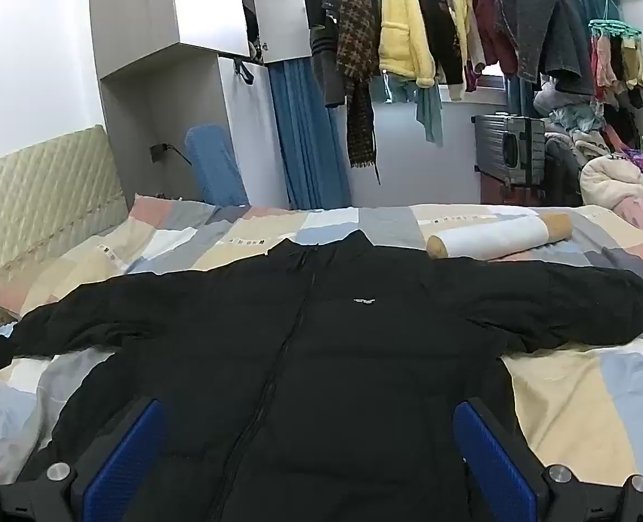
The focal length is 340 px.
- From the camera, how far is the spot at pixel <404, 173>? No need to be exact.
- ~239 cm.
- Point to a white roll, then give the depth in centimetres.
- <496, 238>, 65 cm
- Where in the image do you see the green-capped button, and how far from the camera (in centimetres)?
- There isn't a green-capped button in this view.
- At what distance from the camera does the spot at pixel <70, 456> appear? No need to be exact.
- ~27 cm.
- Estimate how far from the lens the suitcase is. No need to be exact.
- ~165 cm.
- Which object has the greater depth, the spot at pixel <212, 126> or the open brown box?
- This photo doesn't show any open brown box.
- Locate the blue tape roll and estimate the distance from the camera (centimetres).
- This photo doesn't show any blue tape roll.
